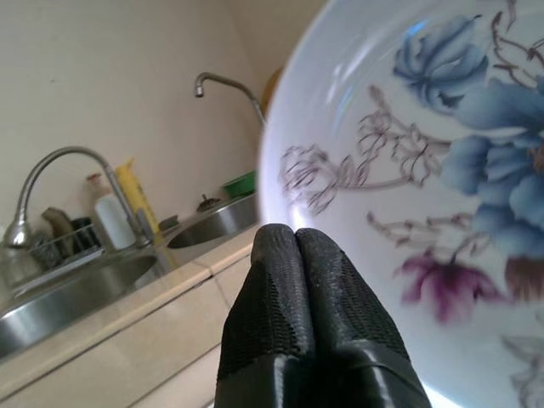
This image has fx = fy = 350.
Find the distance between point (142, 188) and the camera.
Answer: I'd say 924 millimetres.
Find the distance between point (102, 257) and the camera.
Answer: I'd say 816 millimetres.
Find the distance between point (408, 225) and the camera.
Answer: I'd say 144 millimetres.
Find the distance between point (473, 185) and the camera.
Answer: I'd say 132 millimetres.
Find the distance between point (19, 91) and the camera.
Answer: I'd say 817 millimetres.
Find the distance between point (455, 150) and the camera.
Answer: I'd say 136 millimetres.
